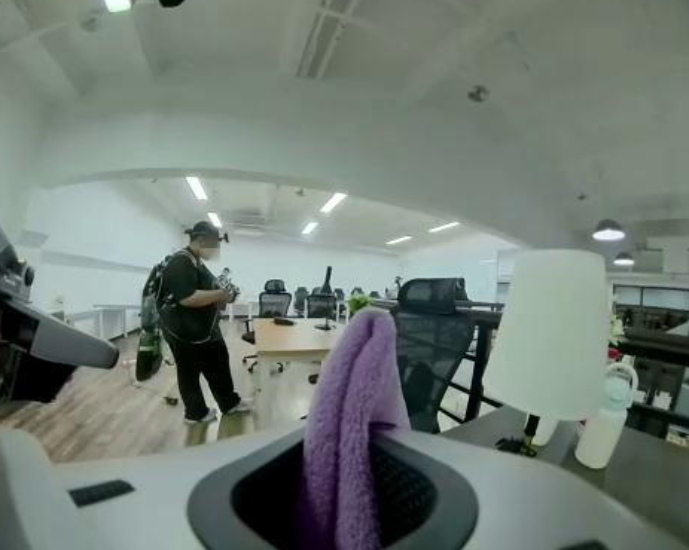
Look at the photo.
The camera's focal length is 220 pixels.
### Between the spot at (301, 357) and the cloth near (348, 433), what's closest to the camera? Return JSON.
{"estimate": "cloth near (348, 433)"}

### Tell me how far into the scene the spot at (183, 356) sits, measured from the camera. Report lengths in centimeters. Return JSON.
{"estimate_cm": 130.6}

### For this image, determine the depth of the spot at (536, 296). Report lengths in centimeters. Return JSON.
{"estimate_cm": 20.5}

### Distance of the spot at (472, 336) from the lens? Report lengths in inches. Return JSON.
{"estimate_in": 30.1}

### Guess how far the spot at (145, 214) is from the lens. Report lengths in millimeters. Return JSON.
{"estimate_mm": 3883}

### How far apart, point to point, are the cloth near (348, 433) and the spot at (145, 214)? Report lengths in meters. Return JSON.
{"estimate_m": 5.919}

